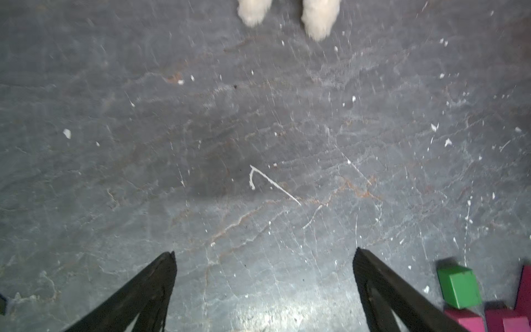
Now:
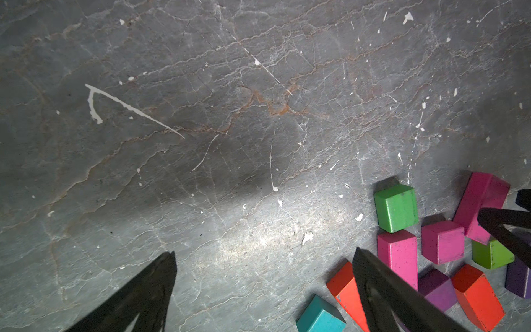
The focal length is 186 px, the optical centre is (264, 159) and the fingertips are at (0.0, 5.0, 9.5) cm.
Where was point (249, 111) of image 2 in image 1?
[342, 192]
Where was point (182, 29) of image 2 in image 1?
[306, 139]
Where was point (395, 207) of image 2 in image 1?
[458, 285]
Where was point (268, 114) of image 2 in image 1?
[355, 195]
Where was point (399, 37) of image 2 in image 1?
[443, 153]
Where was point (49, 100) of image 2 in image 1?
[230, 172]
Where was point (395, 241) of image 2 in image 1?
[462, 318]
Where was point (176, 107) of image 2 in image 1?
[298, 184]
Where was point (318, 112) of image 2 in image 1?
[389, 198]
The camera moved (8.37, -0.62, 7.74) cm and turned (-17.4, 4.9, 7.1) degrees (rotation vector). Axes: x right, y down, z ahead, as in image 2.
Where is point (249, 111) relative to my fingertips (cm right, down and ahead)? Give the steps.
In image 1: (342, 192)
Lens distortion: small
Without the rotation = (342, 192) rotated by (17.4, -4.9, -7.1) degrees = (324, 126)
Disparity in x = 324 − 249 = 75 px
Pixels from centre = 324 − 264 = 60 px
Depth = (focal length × move right − pixels from centre × move ahead) / disparity = (186 × 8.37 − 60 × 7.74) / 75 = (1556.82 − 464.4) / 75 = 1092.42 / 75 = 14.6 cm
Right of the camera ≈ -1.2 cm
Down from the camera ≈ -3.5 cm
Offset = (right, down, depth) − fingertips = (-1.2, -3.5, 14.6) − (0.0, 5.0, 9.5) = (-1.2, -8.5, 5.1) cm
Would the fingertips close on that exact spot? no
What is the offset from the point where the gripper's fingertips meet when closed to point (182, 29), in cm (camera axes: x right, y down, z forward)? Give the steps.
In image 1: (306, 139)
Lens distortion: small
Without the rotation = (306, 139) rotated by (17.4, -4.9, -7.1) degrees = (286, 74)
Disparity in x = 286 − 182 = 104 px
Pixels from centre = 286 − 264 = 22 px
Depth = (focal length × move right − pixels from centre × move ahead) / disparity = (186 × 8.37 − 22 × 7.74) / 104 = (1556.82 − 170.28) / 104 = 1386.54 / 104 = 13.3 cm
Right of the camera ≈ -5.9 cm
Down from the camera ≈ -8.6 cm
Offset = (right, down, depth) − fingertips = (-5.9, -8.6, 13.3) − (0.0, 5.0, 9.5) = (-5.9, -13.6, 3.8) cm
Would the fingertips close on that exact spot? no
